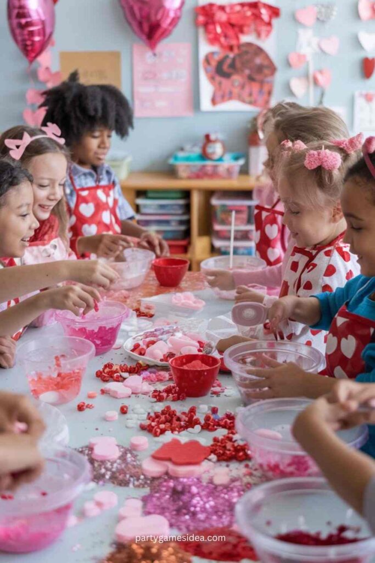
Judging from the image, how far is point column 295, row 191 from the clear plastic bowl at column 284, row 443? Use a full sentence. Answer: A string stretched from point column 295, row 191 to the clear plastic bowl at column 284, row 443 would measure 70.2 cm.
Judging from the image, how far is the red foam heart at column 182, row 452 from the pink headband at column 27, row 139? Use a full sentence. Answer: A string stretched from the red foam heart at column 182, row 452 to the pink headband at column 27, row 139 would measure 106.7 cm.
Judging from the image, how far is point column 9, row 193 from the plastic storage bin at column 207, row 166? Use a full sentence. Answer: A string stretched from point column 9, row 193 to the plastic storage bin at column 207, row 166 would measure 207.6 cm.
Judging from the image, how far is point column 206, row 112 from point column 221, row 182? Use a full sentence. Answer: A string stretched from point column 206, row 112 to point column 221, row 182 would measure 41.2 cm.
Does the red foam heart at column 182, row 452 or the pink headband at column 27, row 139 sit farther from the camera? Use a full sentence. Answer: Of the two, the red foam heart at column 182, row 452 and the pink headband at column 27, row 139, the farther is the pink headband.
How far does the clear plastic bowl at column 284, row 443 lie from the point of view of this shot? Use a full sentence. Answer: The distance between the lens and the clear plastic bowl at column 284, row 443 is 147.2 cm.
